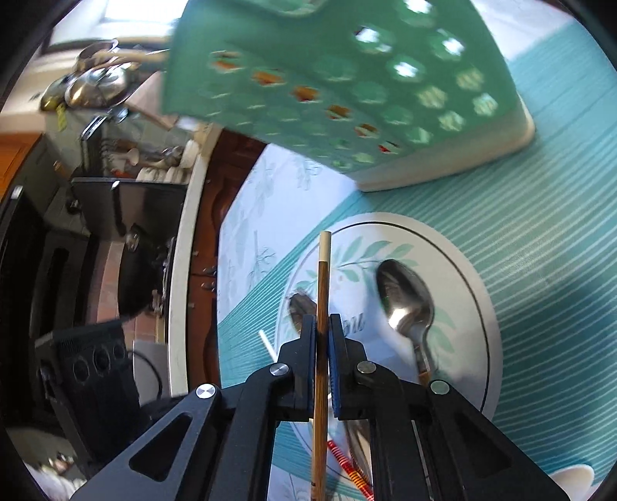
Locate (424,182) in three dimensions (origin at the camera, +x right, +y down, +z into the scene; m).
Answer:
(0.064, -0.049, 0.125)

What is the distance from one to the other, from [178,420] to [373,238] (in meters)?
0.14

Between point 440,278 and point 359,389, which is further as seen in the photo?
point 440,278

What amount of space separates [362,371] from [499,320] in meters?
0.07

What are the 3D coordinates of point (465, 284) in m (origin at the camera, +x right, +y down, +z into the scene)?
(0.071, 0.010, 0.097)

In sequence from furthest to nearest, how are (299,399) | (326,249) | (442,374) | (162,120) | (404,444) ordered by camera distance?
(162,120) > (326,249) > (442,374) > (299,399) > (404,444)

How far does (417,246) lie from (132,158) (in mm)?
1108

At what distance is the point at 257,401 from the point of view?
0.06 meters

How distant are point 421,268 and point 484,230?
0.04 m

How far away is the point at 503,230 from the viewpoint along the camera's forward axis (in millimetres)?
83

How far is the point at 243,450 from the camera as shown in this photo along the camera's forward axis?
41 millimetres

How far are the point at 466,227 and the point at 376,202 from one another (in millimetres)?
68

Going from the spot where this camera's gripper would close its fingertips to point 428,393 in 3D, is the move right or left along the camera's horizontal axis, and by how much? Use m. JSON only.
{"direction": "right", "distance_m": 0.034}

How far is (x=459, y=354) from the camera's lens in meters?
0.09

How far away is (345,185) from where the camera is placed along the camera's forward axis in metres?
0.19

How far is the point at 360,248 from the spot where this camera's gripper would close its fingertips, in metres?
0.06

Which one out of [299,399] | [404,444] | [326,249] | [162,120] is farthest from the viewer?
[162,120]

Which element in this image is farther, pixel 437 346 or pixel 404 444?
pixel 437 346

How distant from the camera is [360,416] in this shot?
0.06 meters

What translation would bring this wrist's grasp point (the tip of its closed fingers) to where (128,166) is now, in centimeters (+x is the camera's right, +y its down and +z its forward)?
(-84.3, -47.0, 60.1)

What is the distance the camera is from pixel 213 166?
644mm

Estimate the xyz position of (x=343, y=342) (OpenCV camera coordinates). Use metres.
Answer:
(0.011, 0.034, 0.098)

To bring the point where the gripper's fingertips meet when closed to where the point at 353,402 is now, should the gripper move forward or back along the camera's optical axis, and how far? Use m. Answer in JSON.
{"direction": "back", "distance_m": 0.065}

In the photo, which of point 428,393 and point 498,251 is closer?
point 428,393

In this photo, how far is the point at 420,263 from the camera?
0.12 m

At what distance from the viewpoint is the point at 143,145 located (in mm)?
692
